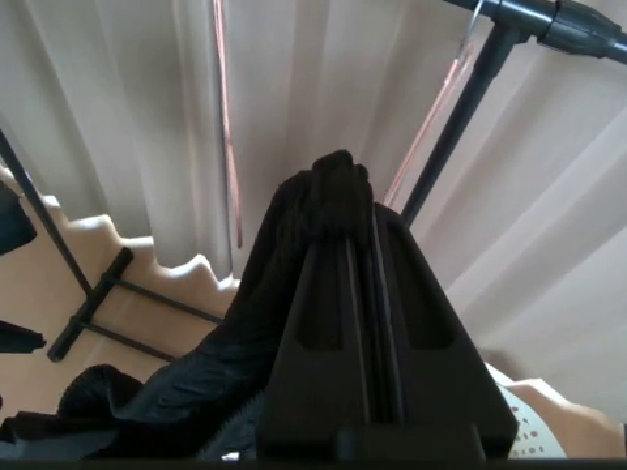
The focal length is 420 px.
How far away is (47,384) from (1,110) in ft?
2.563

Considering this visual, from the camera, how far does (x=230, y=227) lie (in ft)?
3.860

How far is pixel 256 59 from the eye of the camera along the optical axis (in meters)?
0.735

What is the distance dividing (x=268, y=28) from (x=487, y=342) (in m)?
1.074

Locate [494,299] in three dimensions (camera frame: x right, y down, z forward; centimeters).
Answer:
(47.4, 16.9, 108.8)

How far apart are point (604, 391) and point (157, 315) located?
1.431 metres

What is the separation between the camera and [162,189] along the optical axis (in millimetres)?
1155

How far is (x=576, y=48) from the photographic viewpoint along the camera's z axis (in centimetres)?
31.6

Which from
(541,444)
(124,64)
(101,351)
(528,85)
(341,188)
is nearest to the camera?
(341,188)

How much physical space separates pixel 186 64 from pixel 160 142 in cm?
26.6

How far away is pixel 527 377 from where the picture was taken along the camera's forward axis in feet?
4.501

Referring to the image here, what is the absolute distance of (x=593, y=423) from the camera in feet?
4.605

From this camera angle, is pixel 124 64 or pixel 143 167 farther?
pixel 143 167

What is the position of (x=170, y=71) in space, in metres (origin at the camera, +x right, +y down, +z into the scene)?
(-0.282, -0.325, 0.842)

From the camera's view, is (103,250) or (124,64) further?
(103,250)

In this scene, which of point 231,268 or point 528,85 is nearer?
point 528,85

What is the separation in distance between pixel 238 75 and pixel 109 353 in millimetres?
982

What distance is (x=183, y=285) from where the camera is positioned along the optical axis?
4.806ft

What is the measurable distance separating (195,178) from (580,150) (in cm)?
86.2

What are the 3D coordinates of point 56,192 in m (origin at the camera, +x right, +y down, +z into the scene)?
(-0.863, -0.143, 1.440)

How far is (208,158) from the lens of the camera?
96.3cm

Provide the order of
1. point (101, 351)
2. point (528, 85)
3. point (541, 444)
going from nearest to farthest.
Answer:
point (528, 85)
point (541, 444)
point (101, 351)

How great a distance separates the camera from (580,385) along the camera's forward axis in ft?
4.219
